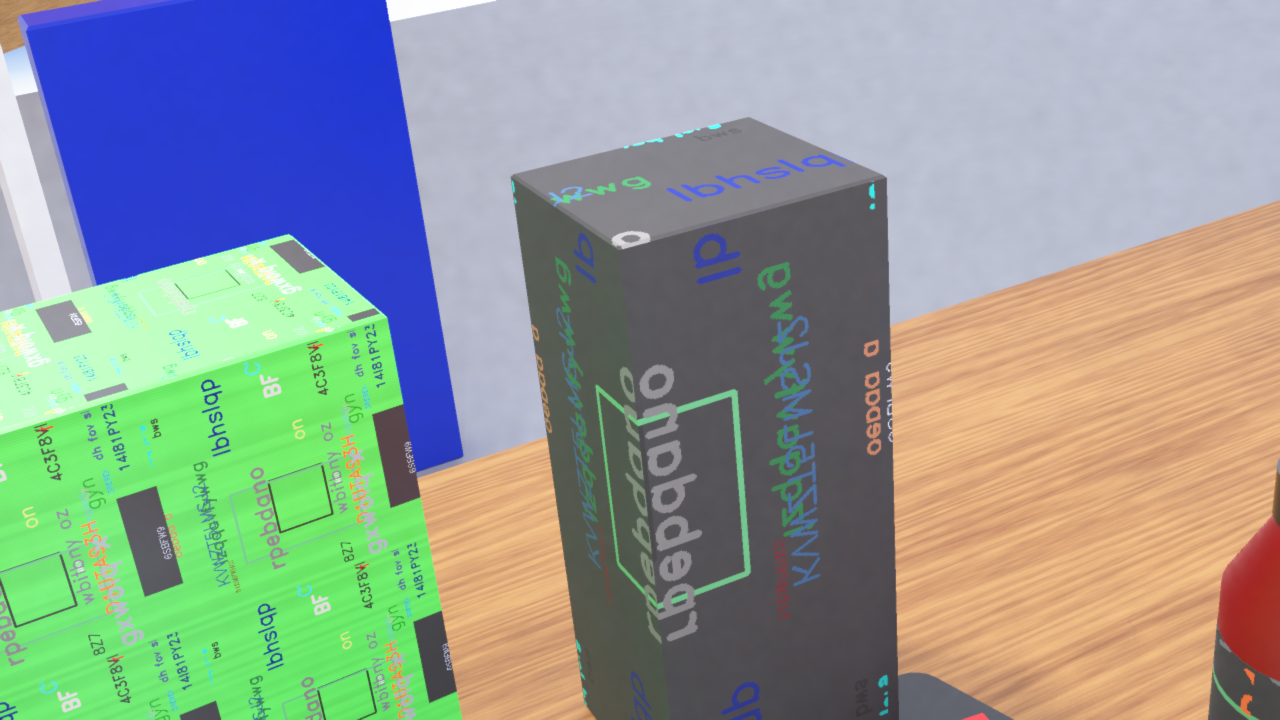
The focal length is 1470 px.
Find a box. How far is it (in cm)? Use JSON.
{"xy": [719, 423], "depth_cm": 38.0}
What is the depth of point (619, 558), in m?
0.410
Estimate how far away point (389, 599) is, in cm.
31.2
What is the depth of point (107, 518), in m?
0.274
